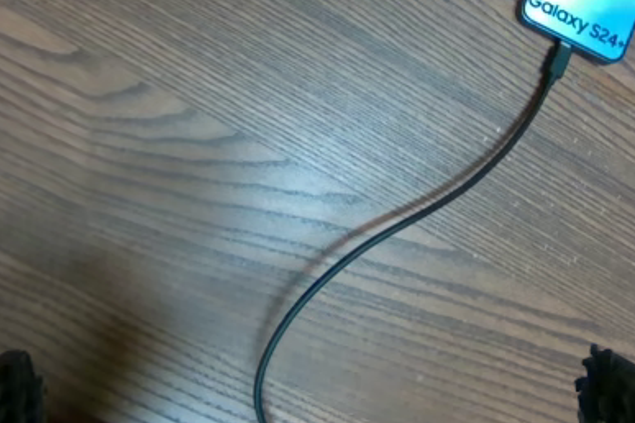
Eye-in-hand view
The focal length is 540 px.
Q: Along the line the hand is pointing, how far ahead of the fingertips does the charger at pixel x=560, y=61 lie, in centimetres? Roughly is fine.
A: About 27 cm.
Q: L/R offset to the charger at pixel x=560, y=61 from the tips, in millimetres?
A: Right by 166 mm.
